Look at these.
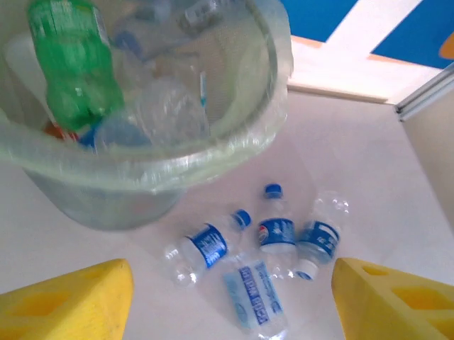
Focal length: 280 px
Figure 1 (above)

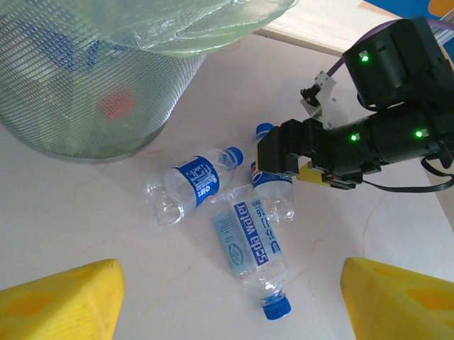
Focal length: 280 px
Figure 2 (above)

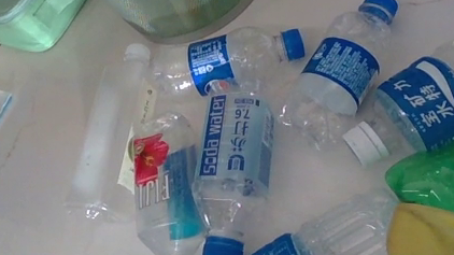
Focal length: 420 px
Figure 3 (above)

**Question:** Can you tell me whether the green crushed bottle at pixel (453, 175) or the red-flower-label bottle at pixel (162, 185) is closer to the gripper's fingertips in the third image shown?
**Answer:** the green crushed bottle

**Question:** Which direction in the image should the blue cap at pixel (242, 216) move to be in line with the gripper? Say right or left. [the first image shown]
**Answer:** left

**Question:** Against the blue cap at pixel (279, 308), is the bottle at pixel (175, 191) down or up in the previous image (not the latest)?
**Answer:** up

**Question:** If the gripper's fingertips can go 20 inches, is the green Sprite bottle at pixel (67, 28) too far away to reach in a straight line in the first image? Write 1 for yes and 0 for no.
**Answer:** 0

